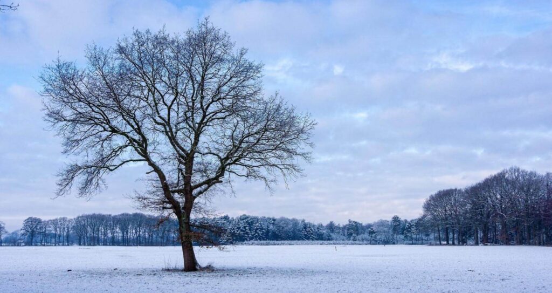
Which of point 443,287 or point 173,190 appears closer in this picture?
point 443,287

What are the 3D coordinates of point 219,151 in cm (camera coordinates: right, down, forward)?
(-323, 28, 2481)

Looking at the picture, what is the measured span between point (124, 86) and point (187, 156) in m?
5.07

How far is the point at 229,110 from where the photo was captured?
24.4 m

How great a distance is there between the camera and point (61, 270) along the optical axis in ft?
90.4

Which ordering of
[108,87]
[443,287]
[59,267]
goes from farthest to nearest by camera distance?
[59,267], [108,87], [443,287]

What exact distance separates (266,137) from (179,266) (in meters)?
12.9

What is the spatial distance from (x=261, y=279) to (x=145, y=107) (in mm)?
11186

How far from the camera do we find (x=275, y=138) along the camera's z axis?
2403 cm

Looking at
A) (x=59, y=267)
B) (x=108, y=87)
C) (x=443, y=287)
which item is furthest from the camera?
(x=59, y=267)

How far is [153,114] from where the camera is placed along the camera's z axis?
23906 mm

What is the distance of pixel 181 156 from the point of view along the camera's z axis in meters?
24.8

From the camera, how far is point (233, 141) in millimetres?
24359

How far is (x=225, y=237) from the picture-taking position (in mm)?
25234

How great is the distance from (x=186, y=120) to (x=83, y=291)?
1107cm

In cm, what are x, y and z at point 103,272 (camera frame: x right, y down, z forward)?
(-1013, 736, 2561)

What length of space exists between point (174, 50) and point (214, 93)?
313 cm

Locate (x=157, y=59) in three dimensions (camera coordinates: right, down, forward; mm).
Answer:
(-6468, -4723, 23766)

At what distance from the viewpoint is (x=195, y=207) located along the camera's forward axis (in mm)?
26000

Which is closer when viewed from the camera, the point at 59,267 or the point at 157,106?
the point at 157,106

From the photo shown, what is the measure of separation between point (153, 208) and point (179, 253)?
156 feet

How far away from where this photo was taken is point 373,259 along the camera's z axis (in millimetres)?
43594

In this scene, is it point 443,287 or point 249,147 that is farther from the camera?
point 249,147
